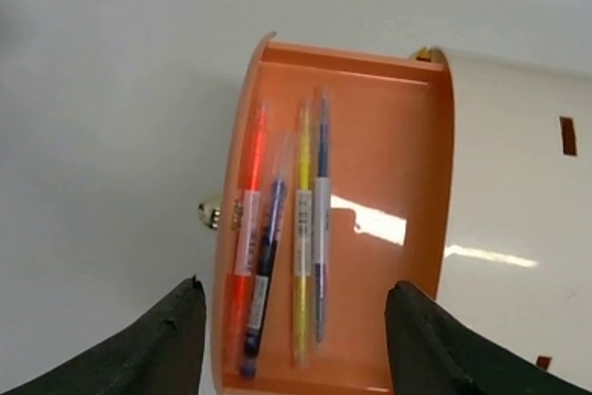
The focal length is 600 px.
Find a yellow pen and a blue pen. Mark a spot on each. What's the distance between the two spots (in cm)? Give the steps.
Yellow pen: at (304, 129), depth ≈ 34.3 cm
Blue pen: at (277, 190), depth ≈ 34.0 cm
Gap in the image plane ≈ 3.8 cm
Depth gap = 34.3 − 34.0 = 0.3 cm
Distance = √(gap in the image plane² + depth gap²) = √(3.8² + 0.3²) = 3.8 cm
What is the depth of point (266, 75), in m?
0.35
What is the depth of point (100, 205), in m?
0.52
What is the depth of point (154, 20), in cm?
52.2
